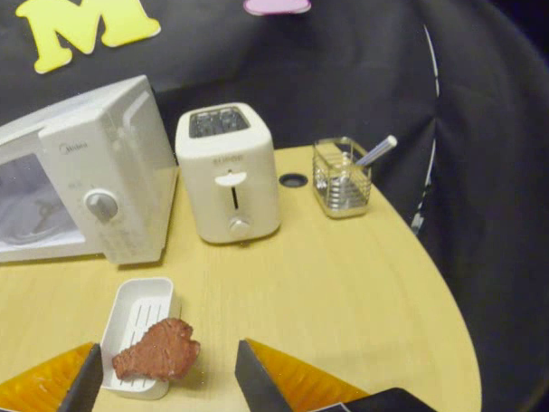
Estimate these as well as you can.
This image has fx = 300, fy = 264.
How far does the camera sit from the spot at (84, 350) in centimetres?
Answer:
10.0
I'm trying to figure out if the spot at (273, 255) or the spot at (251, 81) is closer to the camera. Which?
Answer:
spot at (273, 255)
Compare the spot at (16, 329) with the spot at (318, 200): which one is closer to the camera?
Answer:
spot at (16, 329)
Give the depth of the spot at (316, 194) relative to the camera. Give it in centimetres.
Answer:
49.4
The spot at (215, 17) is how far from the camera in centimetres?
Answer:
55.3
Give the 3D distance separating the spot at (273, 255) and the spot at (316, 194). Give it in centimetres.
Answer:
16.3
